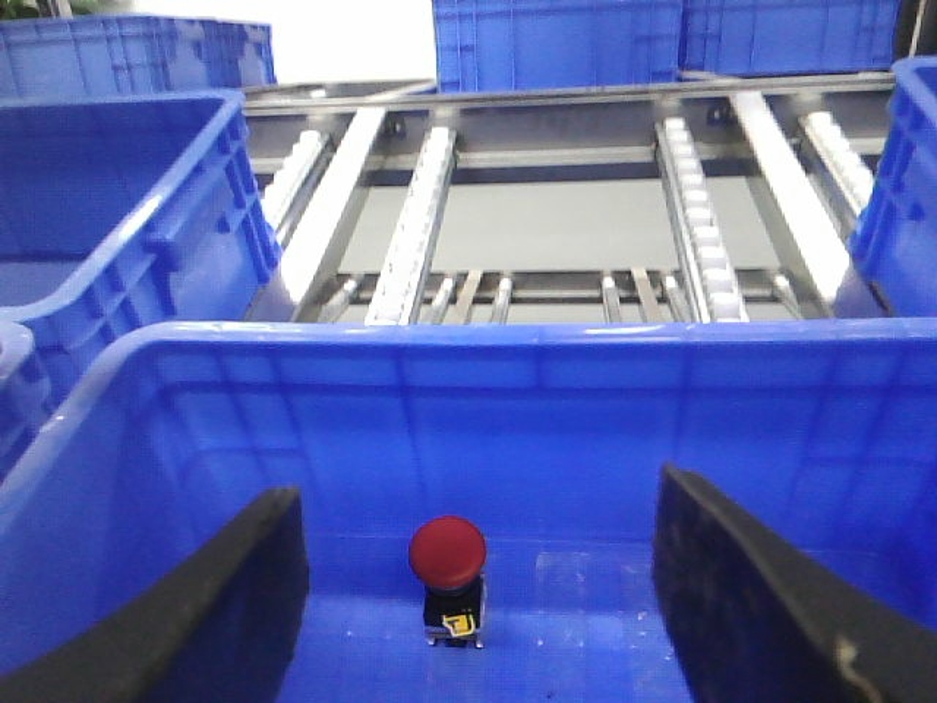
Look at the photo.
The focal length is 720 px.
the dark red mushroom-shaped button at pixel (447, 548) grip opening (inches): 1.5
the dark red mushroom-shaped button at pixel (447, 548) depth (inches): 14.1
